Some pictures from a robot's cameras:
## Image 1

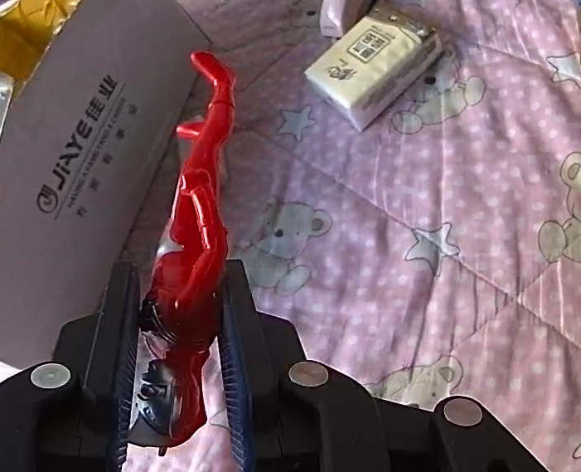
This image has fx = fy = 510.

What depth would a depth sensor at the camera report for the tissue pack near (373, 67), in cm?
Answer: 28.5 cm.
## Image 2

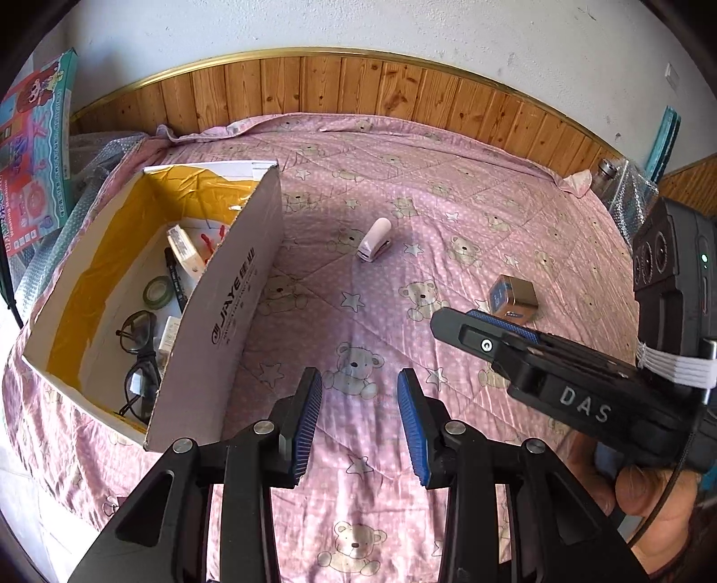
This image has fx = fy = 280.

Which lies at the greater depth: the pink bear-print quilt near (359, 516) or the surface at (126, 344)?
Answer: The surface at (126, 344).
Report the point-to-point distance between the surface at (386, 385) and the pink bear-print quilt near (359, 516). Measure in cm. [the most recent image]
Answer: 13.8 cm.
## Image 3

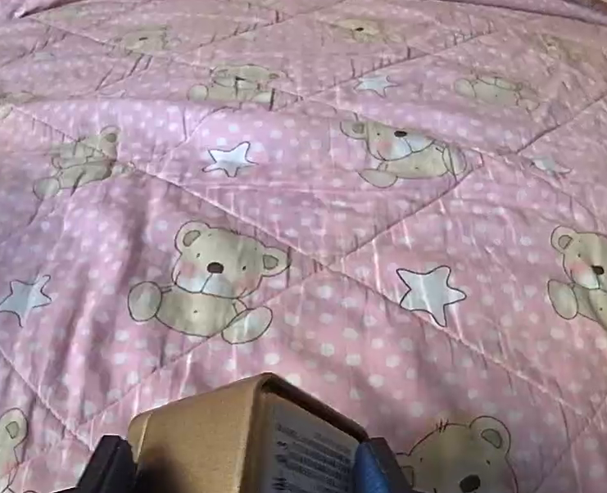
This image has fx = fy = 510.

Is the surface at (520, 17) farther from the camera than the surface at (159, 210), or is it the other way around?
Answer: The surface at (520, 17).
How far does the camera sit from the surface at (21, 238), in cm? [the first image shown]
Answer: 27.6 cm.
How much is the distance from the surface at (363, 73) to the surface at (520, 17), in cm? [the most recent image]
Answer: 24.2 cm.
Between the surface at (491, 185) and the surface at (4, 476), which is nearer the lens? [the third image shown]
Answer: The surface at (4, 476).
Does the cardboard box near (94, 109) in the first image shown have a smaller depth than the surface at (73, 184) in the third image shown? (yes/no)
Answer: No.
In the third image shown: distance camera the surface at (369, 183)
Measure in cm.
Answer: 24.9 cm.
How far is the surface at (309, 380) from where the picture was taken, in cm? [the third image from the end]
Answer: 8.6 cm.
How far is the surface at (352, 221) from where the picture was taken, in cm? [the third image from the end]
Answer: 27.6 cm.
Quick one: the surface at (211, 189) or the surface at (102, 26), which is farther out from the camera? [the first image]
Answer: The surface at (102, 26).
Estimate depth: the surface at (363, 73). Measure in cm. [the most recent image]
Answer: 33.5 cm.
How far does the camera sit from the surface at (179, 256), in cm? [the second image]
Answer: 27.6 cm.
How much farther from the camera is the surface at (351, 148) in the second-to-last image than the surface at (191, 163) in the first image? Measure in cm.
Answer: 40.1 cm.
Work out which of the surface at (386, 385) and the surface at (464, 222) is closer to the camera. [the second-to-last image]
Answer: The surface at (386, 385).
